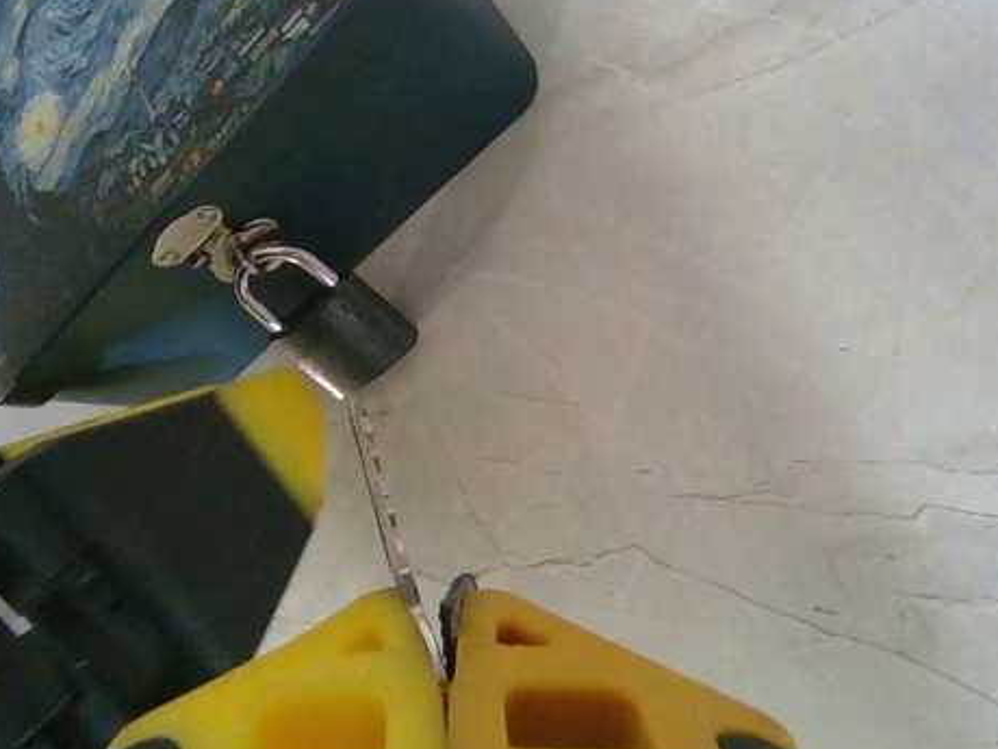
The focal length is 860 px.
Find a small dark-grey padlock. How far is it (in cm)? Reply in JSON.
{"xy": [350, 333], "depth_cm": 23.5}
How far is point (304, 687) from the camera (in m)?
0.071
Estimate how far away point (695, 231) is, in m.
0.204
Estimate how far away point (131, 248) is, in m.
0.209
